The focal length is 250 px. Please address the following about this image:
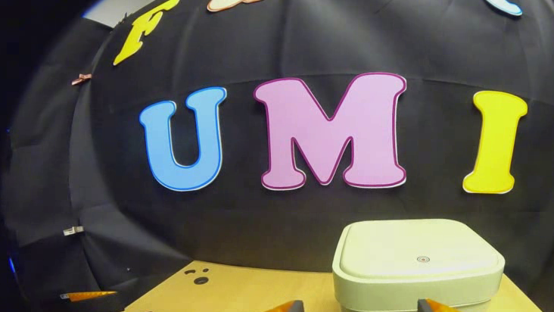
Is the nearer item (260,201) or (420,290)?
(420,290)

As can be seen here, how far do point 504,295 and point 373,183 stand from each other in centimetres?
47.2

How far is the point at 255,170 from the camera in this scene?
0.600 m

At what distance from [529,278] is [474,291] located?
0.689 m

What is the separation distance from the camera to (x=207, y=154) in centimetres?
61.7

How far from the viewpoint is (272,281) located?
0.648 metres

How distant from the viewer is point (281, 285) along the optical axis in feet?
2.018

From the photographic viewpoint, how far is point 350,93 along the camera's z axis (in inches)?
19.50

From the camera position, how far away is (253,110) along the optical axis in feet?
1.875

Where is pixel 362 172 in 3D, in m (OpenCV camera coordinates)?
(0.189, 0.039, 0.515)

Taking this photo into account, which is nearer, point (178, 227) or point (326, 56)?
point (326, 56)

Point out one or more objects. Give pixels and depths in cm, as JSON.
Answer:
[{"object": "bin", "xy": [410, 298], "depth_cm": 16.2}]

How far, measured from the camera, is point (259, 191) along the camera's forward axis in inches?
24.03

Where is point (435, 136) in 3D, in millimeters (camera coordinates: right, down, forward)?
(334, -62, 448)

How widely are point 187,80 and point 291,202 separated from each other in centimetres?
47.4

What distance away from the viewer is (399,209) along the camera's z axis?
50.6 centimetres

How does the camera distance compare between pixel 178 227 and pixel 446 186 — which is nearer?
pixel 446 186

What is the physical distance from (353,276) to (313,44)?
0.529 m
